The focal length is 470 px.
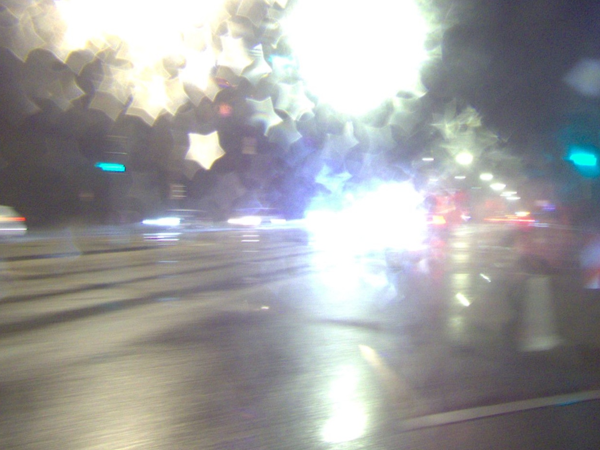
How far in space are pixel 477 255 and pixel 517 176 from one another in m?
32.9

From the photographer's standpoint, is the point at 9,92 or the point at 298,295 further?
the point at 9,92

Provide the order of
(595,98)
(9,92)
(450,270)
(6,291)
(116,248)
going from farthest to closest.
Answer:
(9,92) > (116,248) > (450,270) > (595,98) > (6,291)

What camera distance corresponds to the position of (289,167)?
69.1 m

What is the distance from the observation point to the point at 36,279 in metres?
8.29

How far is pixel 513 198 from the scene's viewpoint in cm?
4491

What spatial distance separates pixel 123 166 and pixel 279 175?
54.5m

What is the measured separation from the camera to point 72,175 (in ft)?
132

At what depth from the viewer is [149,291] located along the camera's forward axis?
25.2 feet

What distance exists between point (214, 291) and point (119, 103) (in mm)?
9966

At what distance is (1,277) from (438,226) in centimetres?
2520

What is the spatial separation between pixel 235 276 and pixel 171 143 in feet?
153

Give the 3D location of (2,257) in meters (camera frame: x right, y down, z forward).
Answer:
(-6.96, 0.72, 11.08)

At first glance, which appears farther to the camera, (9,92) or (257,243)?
(9,92)

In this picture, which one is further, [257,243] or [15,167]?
[15,167]

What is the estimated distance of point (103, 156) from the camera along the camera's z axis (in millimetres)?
14972

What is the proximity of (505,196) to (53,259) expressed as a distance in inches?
1679

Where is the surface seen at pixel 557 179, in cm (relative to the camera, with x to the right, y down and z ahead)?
(2337, -393, 4309)

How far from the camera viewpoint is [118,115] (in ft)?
50.1

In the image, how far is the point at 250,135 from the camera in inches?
1314

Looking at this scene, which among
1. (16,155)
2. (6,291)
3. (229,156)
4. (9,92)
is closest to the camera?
(6,291)

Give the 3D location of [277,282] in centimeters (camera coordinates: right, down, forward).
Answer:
(-42, 104, 897)

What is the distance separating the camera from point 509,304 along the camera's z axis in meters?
7.73
